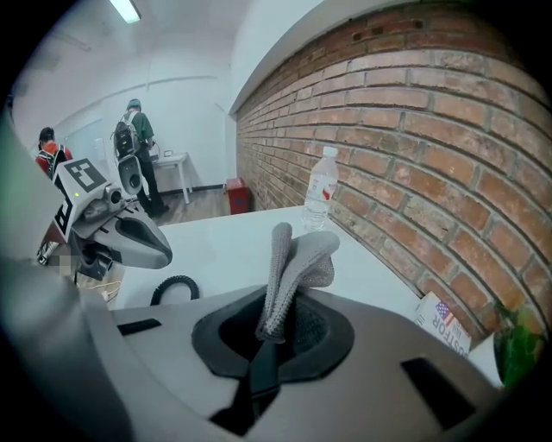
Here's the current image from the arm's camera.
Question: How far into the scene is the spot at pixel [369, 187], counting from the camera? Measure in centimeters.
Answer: 29.7 cm

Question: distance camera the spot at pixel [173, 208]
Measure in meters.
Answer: 1.826 m

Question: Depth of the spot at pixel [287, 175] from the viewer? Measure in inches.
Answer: 26.5 in

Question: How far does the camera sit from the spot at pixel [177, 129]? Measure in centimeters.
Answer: 168.9 cm

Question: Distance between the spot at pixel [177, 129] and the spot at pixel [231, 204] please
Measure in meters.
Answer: 1.956 m

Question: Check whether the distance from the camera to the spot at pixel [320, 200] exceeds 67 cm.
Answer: No

